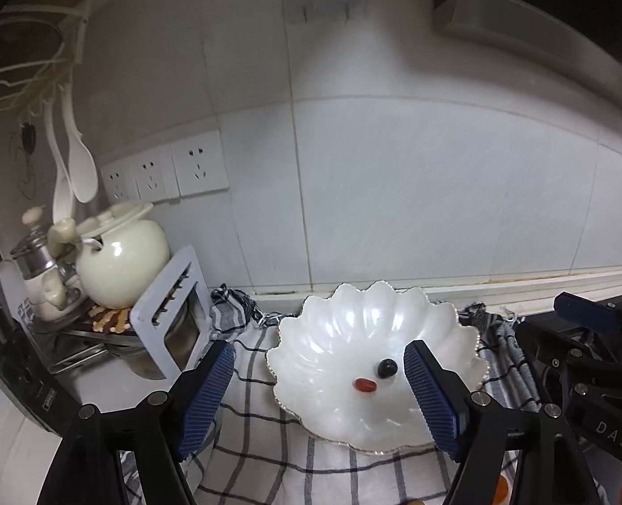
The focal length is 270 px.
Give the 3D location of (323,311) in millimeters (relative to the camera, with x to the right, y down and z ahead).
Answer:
(19, 90, 414)

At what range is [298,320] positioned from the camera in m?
0.388

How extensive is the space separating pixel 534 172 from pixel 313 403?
49.9 cm

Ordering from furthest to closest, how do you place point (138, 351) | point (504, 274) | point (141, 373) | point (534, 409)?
point (504, 274) → point (141, 373) → point (138, 351) → point (534, 409)

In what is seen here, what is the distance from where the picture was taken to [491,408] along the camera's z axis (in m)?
0.061

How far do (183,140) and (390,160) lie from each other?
0.304 meters

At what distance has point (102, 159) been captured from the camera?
1.201ft

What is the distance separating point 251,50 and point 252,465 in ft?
1.738

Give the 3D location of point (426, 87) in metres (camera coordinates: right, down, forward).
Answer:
(0.154, -0.229, 0.301)

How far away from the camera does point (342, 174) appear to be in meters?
0.374

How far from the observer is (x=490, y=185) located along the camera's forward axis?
0.356 metres

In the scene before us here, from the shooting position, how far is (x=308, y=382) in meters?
0.334

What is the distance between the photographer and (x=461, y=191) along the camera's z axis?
1.207ft

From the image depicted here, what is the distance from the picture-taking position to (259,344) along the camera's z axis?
431mm

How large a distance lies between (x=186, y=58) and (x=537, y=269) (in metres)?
0.727

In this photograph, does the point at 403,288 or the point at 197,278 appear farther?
the point at 403,288

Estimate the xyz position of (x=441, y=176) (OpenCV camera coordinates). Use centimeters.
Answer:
(19.1, -11.6, 36.1)

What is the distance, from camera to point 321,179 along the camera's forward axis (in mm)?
381

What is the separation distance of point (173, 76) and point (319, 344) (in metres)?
0.463

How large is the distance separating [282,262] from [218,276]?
126mm

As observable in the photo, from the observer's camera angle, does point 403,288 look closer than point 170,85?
No

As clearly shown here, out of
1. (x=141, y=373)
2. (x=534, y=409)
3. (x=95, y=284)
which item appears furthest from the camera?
(x=141, y=373)
